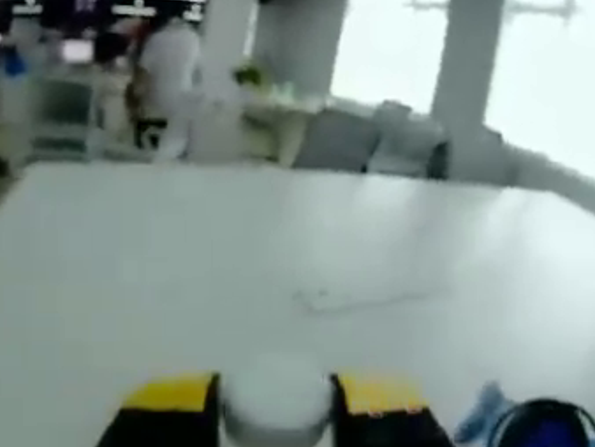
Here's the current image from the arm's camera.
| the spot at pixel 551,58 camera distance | 2.0 m |
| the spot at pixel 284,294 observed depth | 0.5 m |
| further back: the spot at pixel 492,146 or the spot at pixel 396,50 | the spot at pixel 396,50 |
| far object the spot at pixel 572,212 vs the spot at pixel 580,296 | the spot at pixel 572,212 |
